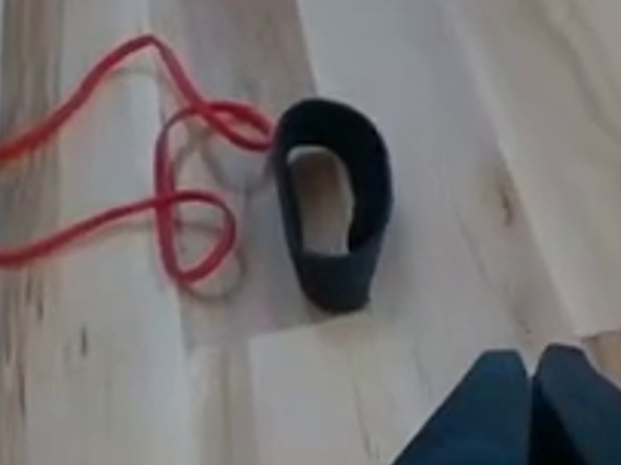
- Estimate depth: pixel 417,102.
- 0.275 meters
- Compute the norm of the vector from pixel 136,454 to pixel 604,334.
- 0.107 meters
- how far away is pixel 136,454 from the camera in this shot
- 0.218 meters
